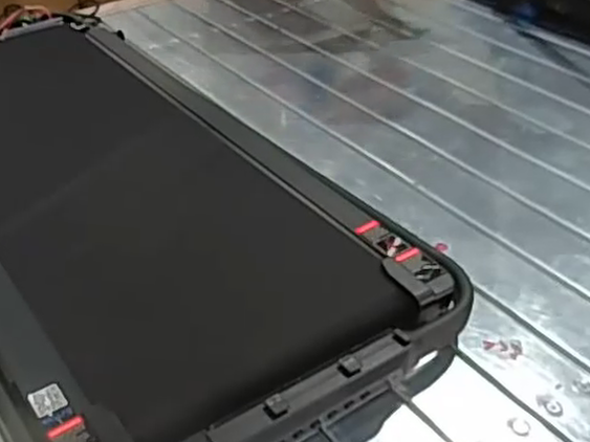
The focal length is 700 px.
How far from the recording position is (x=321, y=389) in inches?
27.86

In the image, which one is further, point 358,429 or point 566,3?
point 566,3

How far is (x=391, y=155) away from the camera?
1.314 meters

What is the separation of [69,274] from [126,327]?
11.2cm

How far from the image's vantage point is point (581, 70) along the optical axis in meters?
1.560

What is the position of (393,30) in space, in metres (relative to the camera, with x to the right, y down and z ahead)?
(0.217, -0.439, 1.706)

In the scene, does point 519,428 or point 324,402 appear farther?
point 519,428

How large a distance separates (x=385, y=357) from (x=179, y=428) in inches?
8.79

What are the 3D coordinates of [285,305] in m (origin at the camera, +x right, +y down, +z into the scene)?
(-0.013, 0.098, 0.830)

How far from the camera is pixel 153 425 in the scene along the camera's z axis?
2.232 feet

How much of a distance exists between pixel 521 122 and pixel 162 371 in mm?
900

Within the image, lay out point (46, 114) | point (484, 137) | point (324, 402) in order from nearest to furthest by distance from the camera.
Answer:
point (324, 402), point (46, 114), point (484, 137)

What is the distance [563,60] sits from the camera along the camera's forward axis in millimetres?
1609

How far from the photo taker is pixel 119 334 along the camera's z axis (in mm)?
787

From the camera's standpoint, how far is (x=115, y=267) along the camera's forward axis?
0.867 m

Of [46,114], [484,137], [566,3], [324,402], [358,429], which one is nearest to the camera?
[324,402]

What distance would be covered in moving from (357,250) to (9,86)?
0.755 meters

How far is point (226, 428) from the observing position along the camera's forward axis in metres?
0.654

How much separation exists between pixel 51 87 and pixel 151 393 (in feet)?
2.444

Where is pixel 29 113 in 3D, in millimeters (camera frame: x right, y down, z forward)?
(-474, -194, 1203)

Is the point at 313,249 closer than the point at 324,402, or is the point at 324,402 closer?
the point at 324,402

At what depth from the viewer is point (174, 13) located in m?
1.741

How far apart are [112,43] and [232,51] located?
29.8cm
